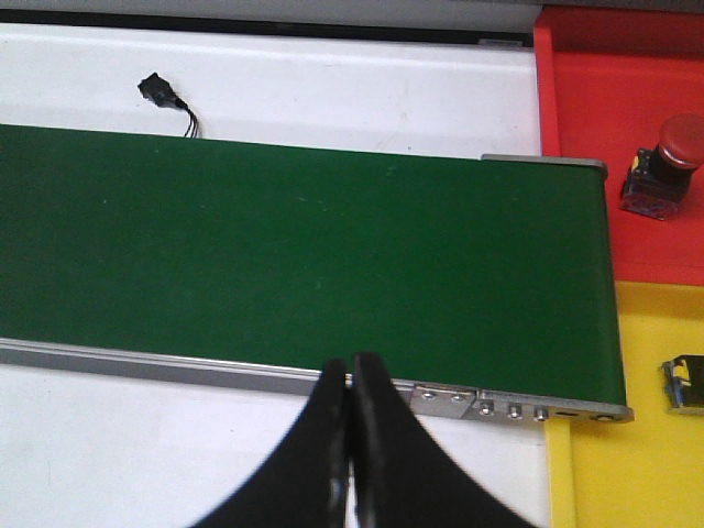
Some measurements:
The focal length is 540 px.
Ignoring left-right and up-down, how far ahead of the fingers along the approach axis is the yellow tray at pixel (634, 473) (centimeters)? Approx. 16.2cm
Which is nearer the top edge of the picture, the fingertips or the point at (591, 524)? The fingertips
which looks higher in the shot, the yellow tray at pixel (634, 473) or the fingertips The fingertips
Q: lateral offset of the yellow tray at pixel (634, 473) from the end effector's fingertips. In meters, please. Right: 0.166m
